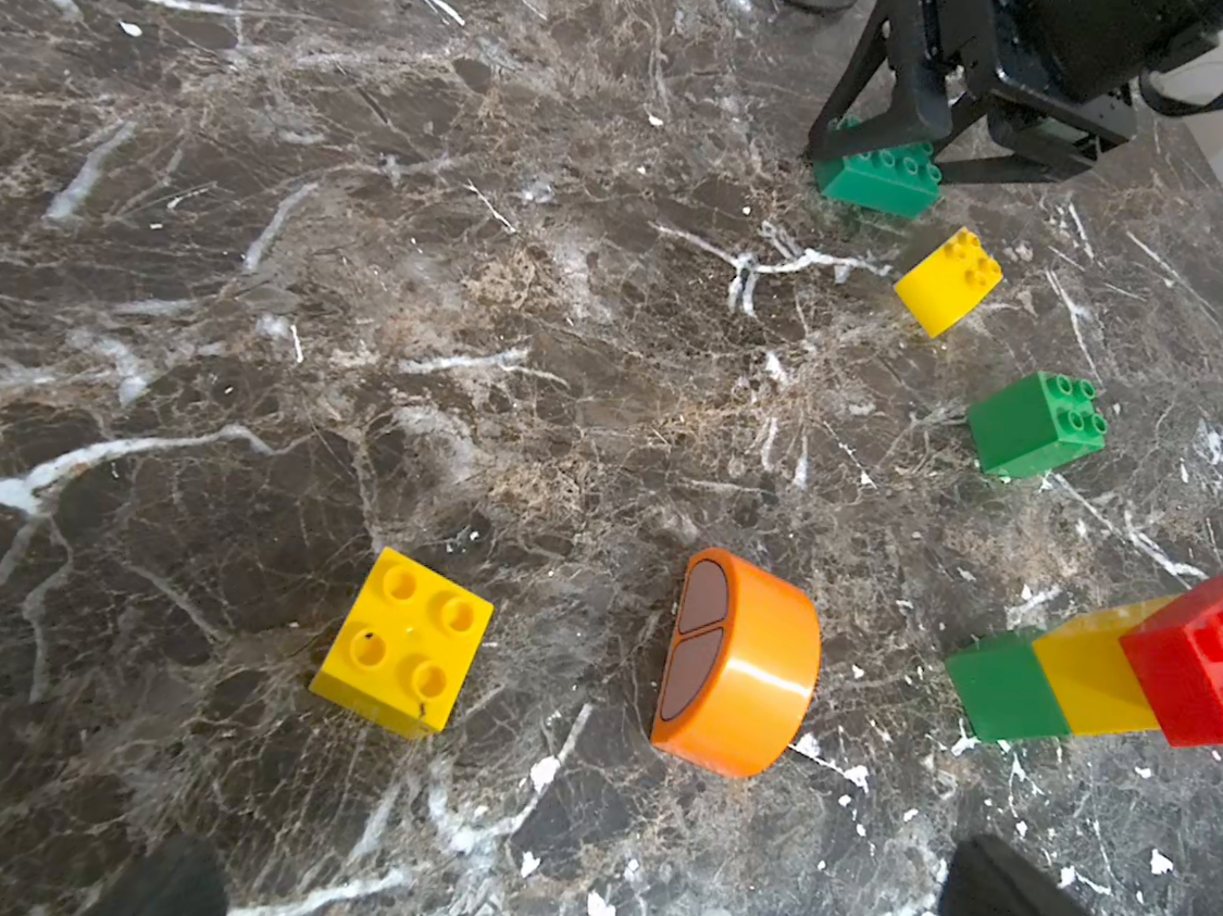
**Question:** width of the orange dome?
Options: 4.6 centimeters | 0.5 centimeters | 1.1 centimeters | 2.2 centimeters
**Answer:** 4.6 centimeters

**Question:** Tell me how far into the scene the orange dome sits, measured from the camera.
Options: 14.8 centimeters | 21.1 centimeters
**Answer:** 21.1 centimeters

